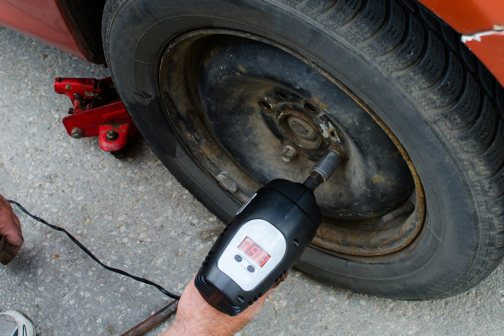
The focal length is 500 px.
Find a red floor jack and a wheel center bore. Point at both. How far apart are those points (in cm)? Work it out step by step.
Red floor jack: pixel (96, 112), depth ≈ 74.5 cm
Wheel center bore: pixel (300, 129), depth ≈ 56.5 cm
Difference in the image plane ≈ 28.7 cm
Depth difference = 74.5 − 56.5 = 18.0 cm
Distance = √(difference in the image plane² + depth difference²) = √(28.7² + 18.0²) = 33.9 cm
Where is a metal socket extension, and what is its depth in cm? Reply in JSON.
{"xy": [327, 164], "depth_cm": 55.0}
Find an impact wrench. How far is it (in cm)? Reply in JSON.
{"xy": [263, 240], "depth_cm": 50.2}
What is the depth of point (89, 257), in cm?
70.8
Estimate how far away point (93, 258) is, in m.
0.694
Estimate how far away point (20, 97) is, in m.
0.850
